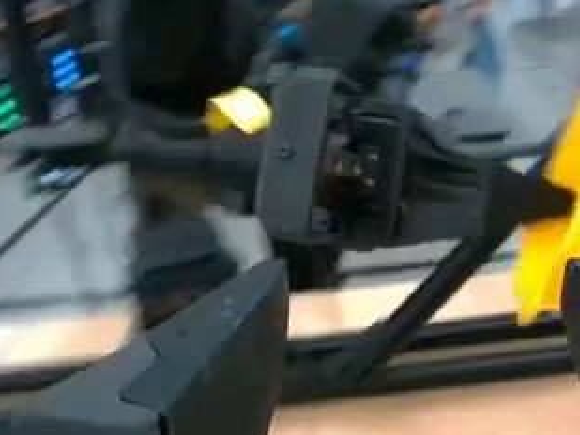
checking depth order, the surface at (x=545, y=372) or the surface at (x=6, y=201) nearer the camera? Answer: the surface at (x=545, y=372)
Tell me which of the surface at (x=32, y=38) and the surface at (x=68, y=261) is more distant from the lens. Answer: the surface at (x=68, y=261)
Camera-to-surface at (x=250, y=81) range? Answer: 288 millimeters
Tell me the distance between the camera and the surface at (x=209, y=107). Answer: 281 millimeters
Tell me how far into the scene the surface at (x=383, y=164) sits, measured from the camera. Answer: 234 millimeters
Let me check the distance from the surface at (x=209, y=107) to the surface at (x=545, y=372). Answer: 379 millimeters
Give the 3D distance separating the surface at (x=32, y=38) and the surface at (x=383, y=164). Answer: 828 millimeters
